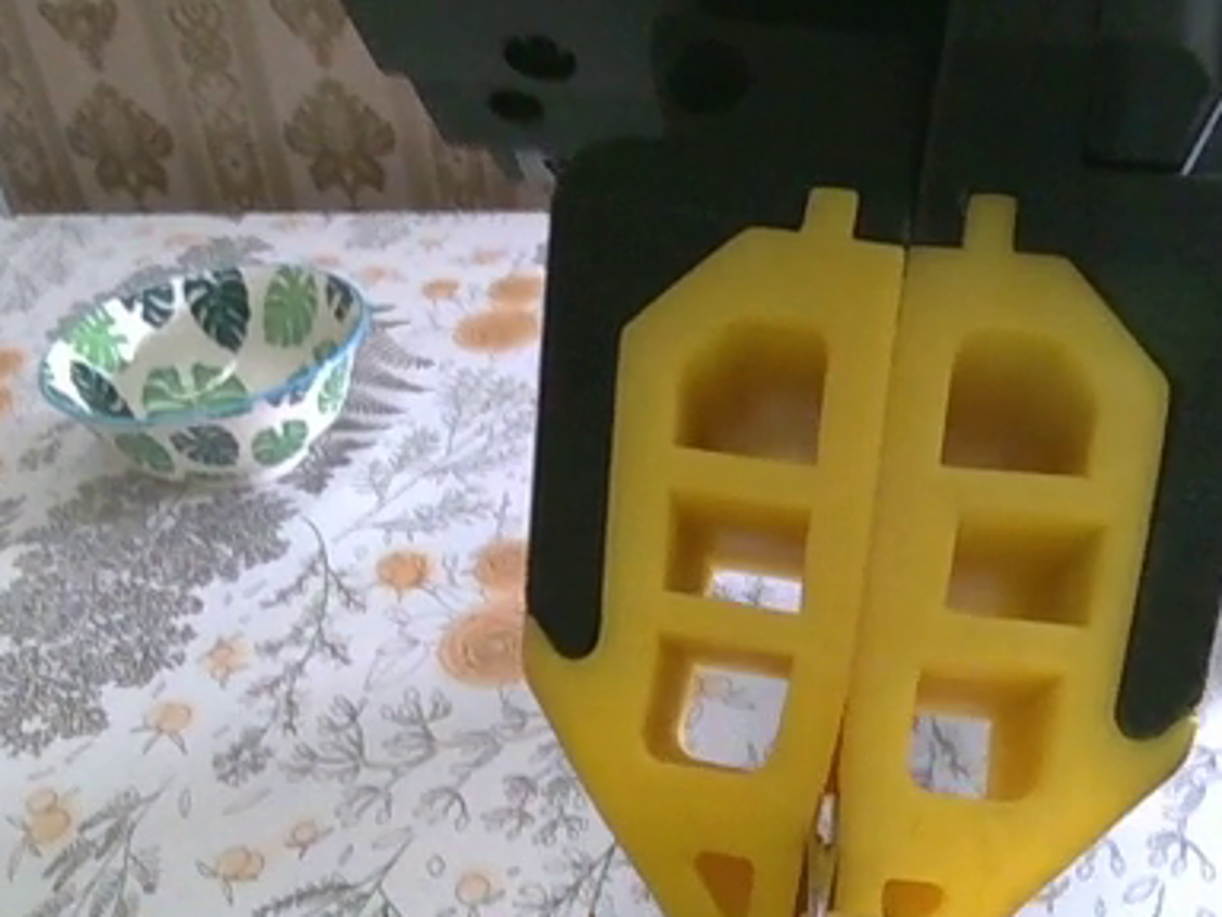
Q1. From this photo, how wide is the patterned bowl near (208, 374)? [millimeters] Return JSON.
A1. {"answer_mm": 114}

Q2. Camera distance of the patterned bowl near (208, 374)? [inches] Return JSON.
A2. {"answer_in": 21}

